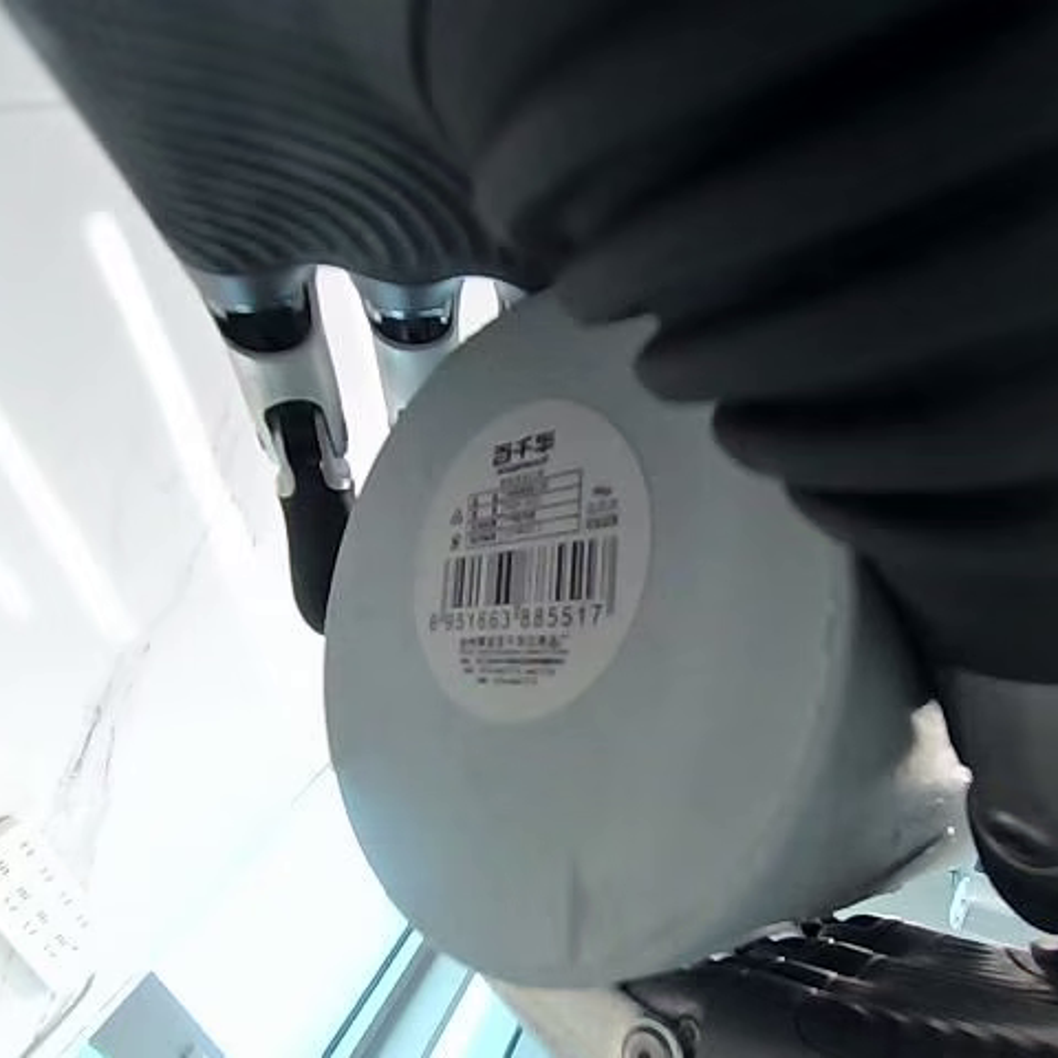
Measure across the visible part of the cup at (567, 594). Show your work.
Actual size ≈ 9.1 cm
Edge pixels: (461, 347), (719, 948)
Apparent size = √((719 − 461)² + (948 − 347)²) = 654 px
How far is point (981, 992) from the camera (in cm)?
9.8
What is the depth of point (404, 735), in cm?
10.9
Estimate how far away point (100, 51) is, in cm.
6.5
